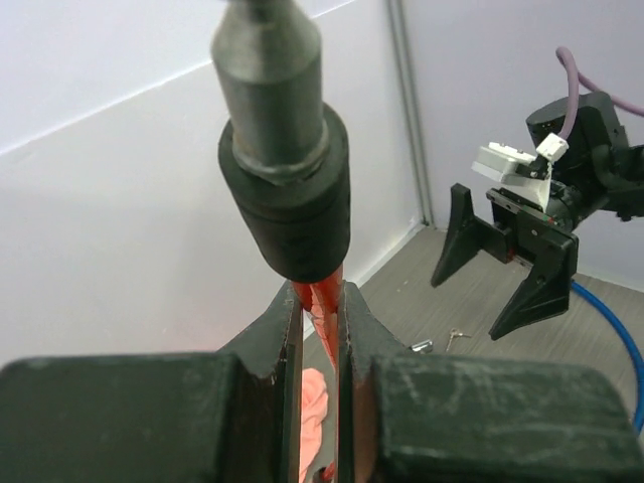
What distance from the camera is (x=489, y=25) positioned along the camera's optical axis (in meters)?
0.713

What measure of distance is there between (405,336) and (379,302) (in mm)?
118

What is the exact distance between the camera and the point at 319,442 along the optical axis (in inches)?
26.70

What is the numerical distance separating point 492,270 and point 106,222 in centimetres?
77.4

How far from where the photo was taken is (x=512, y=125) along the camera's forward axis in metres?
0.791

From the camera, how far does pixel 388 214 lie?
1016mm

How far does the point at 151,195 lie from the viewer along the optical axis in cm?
60.3

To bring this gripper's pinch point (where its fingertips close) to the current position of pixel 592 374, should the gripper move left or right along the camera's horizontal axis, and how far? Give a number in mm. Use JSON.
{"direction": "right", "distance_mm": 26}

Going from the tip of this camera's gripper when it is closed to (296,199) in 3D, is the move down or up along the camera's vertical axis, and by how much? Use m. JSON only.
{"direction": "up", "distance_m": 0.024}

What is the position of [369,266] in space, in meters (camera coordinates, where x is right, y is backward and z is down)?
(0.122, -1.013, 0.059)

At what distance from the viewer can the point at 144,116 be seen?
1.855 feet

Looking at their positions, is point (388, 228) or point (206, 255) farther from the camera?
point (388, 228)

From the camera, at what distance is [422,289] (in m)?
0.903

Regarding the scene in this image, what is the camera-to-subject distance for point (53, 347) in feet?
1.865

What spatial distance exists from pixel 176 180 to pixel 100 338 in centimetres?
27.4

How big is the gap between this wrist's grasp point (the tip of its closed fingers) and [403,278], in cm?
82.7

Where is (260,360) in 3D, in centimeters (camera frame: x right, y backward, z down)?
(-1.2, -7.5, 2.2)

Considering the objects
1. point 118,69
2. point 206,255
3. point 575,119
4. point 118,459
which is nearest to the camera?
point 118,459

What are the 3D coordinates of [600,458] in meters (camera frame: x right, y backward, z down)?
(0.021, -0.030, 0.017)

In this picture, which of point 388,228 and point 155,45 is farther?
point 388,228

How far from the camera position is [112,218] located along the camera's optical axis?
0.575m

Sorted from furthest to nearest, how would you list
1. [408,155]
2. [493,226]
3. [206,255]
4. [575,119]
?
[408,155] → [206,255] → [493,226] → [575,119]

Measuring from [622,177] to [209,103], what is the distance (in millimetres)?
552

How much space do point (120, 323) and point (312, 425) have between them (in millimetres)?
367

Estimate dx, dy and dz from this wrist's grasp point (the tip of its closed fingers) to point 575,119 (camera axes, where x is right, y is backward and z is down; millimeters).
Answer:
(240, -217, -133)

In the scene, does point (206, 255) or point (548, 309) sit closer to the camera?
point (548, 309)

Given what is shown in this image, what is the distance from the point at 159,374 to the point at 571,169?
449 mm
